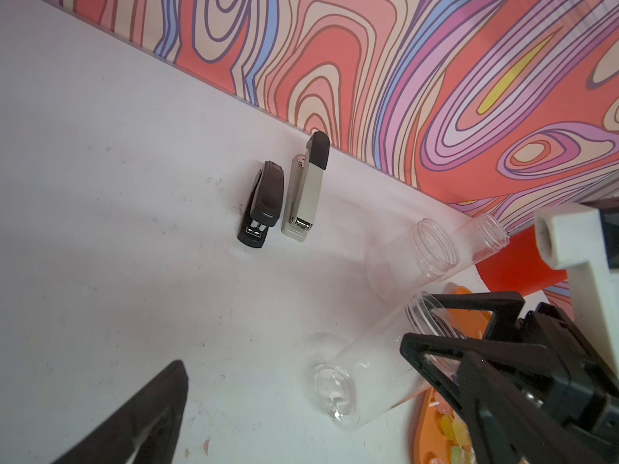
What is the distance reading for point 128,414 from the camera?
69mm

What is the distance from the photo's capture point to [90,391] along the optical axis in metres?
0.17

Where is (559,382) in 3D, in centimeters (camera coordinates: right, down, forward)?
(12.7, 7.1, 13.1)

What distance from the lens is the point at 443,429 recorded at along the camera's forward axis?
0.28m

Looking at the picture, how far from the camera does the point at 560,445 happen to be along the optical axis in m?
0.06

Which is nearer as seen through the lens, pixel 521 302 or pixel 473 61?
pixel 521 302

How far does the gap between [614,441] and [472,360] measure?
0.384ft

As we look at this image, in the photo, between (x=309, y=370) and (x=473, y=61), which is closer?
(x=309, y=370)

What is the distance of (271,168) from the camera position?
31.0 centimetres

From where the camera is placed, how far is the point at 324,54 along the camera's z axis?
40.5 cm

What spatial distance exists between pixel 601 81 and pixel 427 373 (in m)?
0.65

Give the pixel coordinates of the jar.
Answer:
[357,377]

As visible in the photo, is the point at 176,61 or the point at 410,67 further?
the point at 410,67

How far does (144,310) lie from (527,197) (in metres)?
0.88

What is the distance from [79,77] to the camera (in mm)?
280

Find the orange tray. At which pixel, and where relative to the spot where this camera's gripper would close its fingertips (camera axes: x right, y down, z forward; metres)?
(421,425), offset (0.114, 0.137, 0.172)

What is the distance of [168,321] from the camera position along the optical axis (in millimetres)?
207

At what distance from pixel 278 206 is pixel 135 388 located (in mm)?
175

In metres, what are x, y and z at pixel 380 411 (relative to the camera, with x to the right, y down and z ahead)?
(0.063, 0.149, 0.233)
